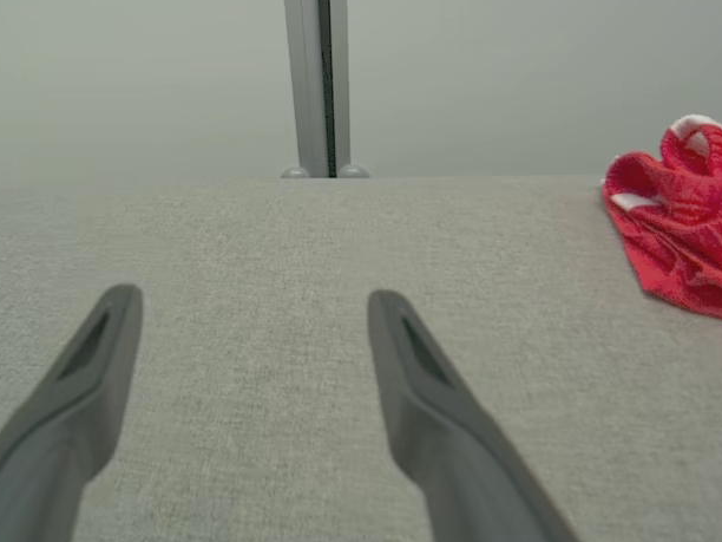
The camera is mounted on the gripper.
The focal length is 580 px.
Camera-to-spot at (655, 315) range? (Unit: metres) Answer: 0.268 m
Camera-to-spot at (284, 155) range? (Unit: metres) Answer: 0.696 m
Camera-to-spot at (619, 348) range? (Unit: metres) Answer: 0.251 m
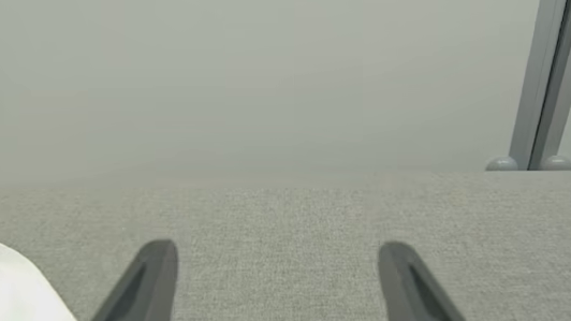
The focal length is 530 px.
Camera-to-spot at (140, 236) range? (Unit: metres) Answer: 0.312 m
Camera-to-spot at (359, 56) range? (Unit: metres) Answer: 0.630 m
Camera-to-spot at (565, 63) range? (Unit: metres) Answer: 0.627 m
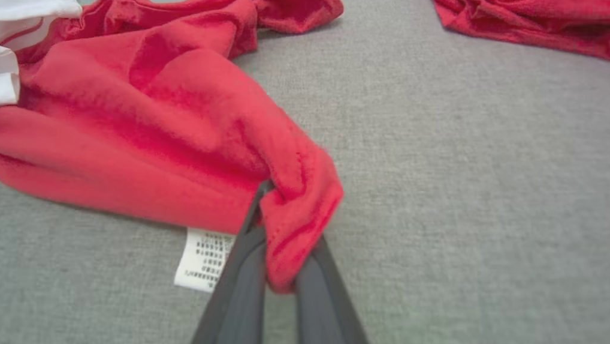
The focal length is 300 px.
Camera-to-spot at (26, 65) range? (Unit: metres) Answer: 0.191 m
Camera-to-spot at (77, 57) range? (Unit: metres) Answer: 0.168 m
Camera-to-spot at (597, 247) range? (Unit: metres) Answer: 0.109 m
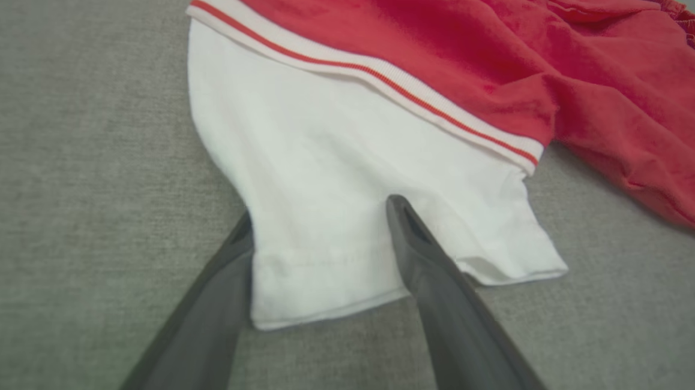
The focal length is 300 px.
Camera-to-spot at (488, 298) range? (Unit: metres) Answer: 0.106 m
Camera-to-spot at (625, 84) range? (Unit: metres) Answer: 0.159 m
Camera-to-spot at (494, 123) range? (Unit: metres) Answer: 0.134 m
